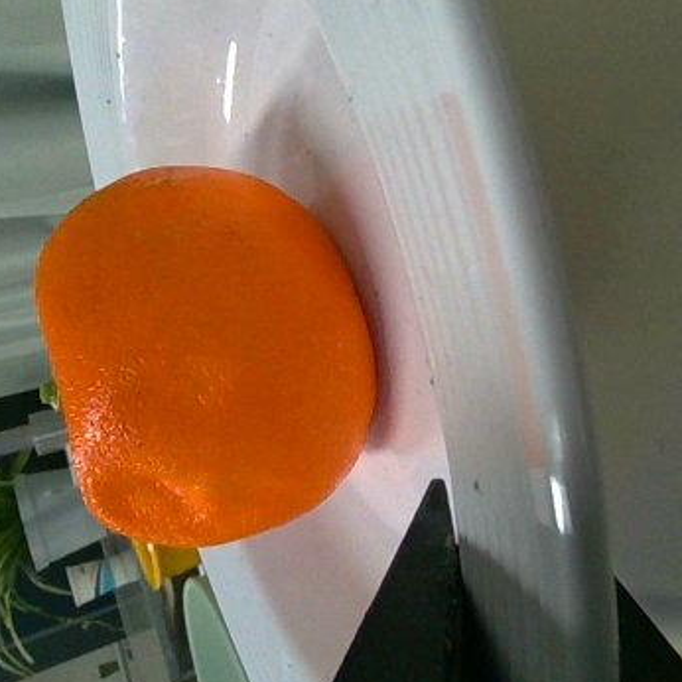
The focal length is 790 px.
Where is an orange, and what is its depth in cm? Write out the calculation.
Pixel: (207, 336)
Endpoints: (168, 168), (252, 533)
Apparent size = √((252 − 168)² + (533 − 168)²) = 375 px
Real size ≈ 6.8 cm
Depth = focal length × real size / apparent size = 790 × 6.8 / 375 = 14.3 cm
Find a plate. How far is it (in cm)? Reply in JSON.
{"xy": [272, 14], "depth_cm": 14.7}
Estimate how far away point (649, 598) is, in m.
0.14
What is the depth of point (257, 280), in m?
0.14
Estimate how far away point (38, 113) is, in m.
0.41
